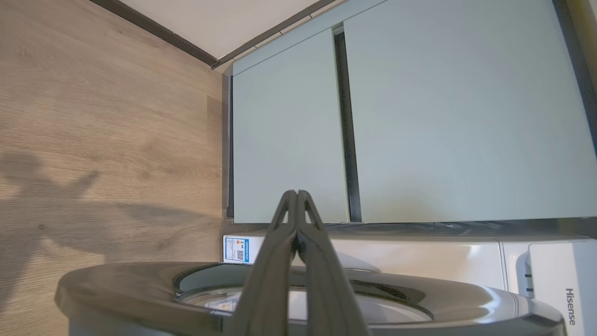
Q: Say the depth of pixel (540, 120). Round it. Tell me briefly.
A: About 13 inches.
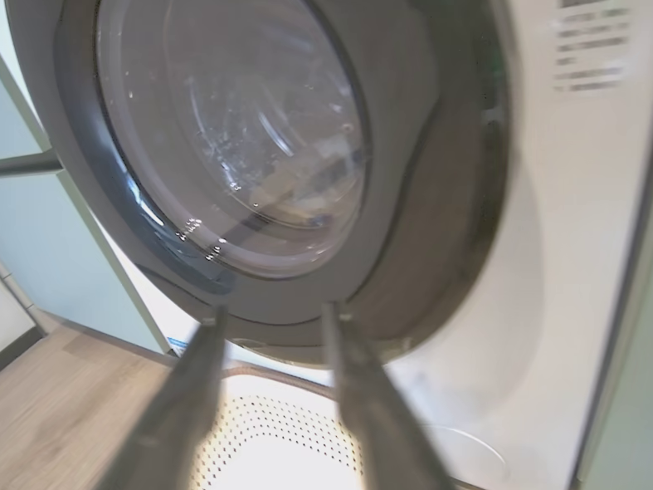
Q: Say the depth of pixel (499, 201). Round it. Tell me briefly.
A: About 10 inches.
